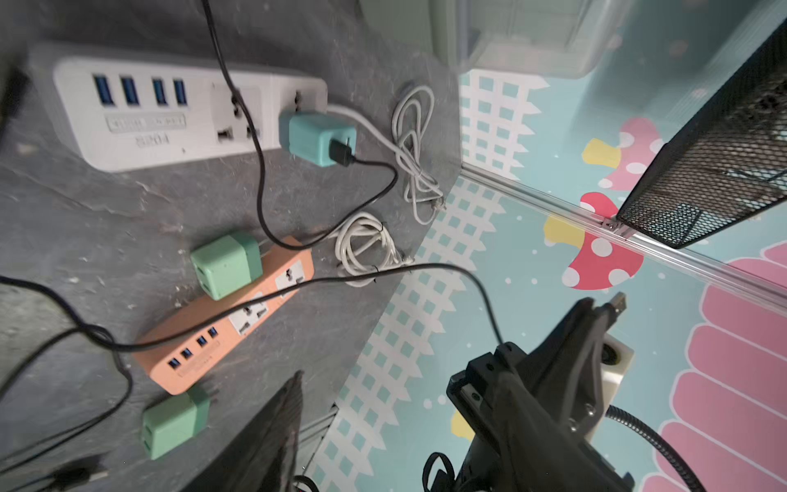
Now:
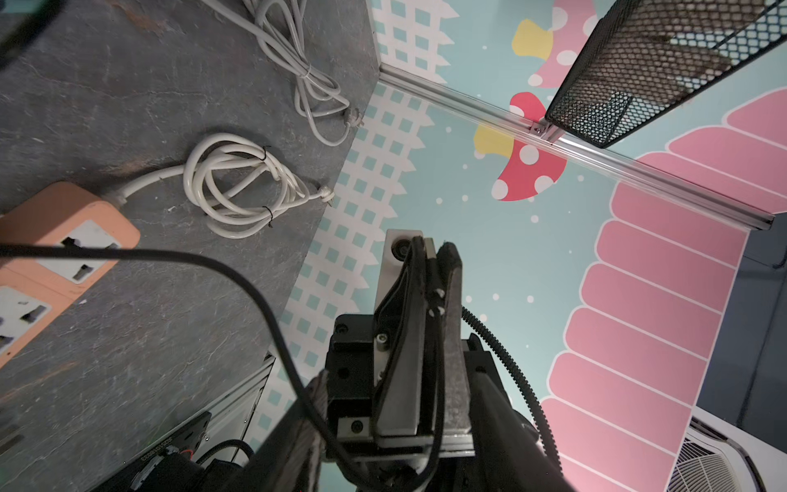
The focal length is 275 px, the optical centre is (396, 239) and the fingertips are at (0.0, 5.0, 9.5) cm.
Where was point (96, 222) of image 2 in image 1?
[301, 261]
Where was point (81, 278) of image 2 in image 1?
[284, 295]
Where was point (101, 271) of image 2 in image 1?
[292, 293]
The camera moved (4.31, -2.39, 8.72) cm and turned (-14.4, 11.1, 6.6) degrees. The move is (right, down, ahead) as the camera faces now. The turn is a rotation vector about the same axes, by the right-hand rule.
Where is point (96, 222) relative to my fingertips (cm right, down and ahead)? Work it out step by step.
Match in image 1: (301, 261)
Lens distortion: small
Corrected for the turn = (301, 261) rotated by (14.4, -11.1, -6.6) degrees = (235, 205)
Shift in x = 235 - 96 = 139 px
Pixels from centre = 235 - 396 = -161 px
Depth = (focal length * move right - pixels from centre * move ahead) / shift = (275 * 4.31 - (-161) * 8.72) / 139 = (1185.25 - (-1403.92)) / 139 = 2589.17 / 139 = 18.6 cm
Right of the camera ~ -20.4 cm
Down from the camera ~ -1.0 cm
Offset = (right, down, depth) - fingertips = (-20.4, -1.0, 18.6) - (0.0, 5.0, 9.5) = (-20.4, -6.0, 9.1) cm
Between the fingers? no
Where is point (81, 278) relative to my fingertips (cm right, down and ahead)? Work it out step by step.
Match in image 1: (284, 295)
Lens distortion: small
Corrected for the turn = (284, 295) rotated by (14.4, -11.1, -6.6) degrees = (224, 244)
Shift in x = 224 - 81 = 143 px
Pixels from centre = 224 - 396 = -172 px
Depth = (focal length * move right - pixels from centre * move ahead) / shift = (275 * 4.31 - (-172) * 8.72) / 143 = (1185.25 - (-1499.84)) / 143 = 2685.09 / 143 = 18.8 cm
Right of the camera ~ -21.7 cm
Down from the camera ~ 2.5 cm
Offset = (right, down, depth) - fingertips = (-21.7, 2.5, 18.8) - (0.0, 5.0, 9.5) = (-21.7, -2.5, 9.3) cm
Between the fingers? no
